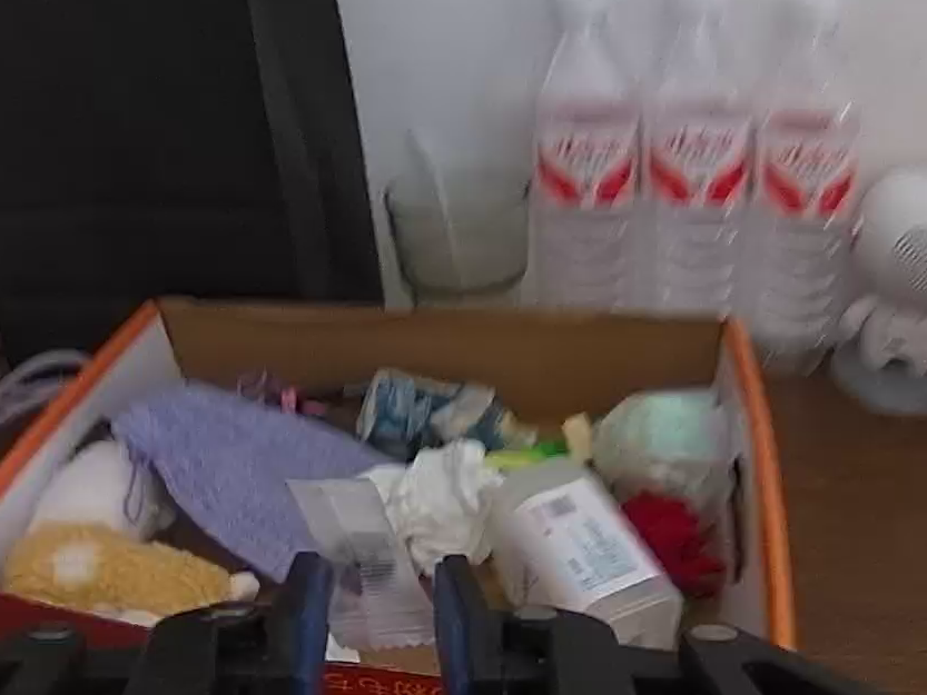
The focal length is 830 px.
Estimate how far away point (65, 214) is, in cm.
48.5
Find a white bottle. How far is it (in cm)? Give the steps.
Position in the image: (585, 137)
Endpoints: (535, 146), (638, 152)
Apparent size = √((638 - 535)² + (152 - 146)²) = 103 px
Actual size ≈ 5.6 cm
Depth = focal length × actual size / apparent size = 830 × 5.6 / 103 = 45.1 cm
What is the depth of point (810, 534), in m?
0.354
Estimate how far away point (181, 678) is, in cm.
7.8
